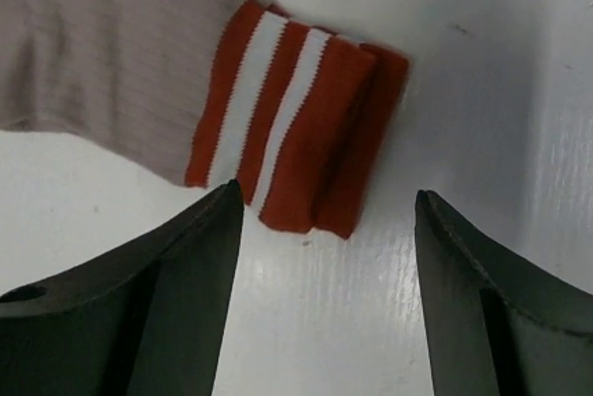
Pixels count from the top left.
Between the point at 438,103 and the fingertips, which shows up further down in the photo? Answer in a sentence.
The fingertips are further down in the photo.
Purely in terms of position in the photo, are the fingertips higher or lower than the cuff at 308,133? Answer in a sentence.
The fingertips are lower in the photo.
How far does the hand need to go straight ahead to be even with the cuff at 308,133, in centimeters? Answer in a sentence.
The approach-axis offset between the TCP and the cuff at 308,133 is 3.3 cm.
